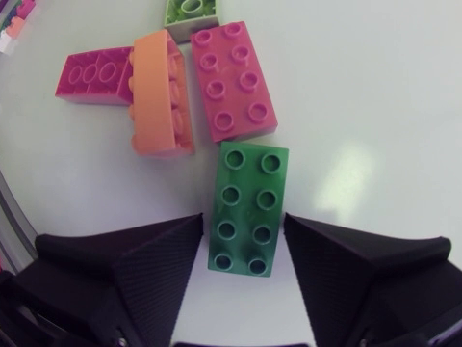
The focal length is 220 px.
How far off is the pink-red large brick at <234, 79> from whoever took this picture?
Answer: 4 inches.
Width of the pink-red large brick at <234, 79> greater than 2.9 inches? Answer yes or no.
Answer: No.
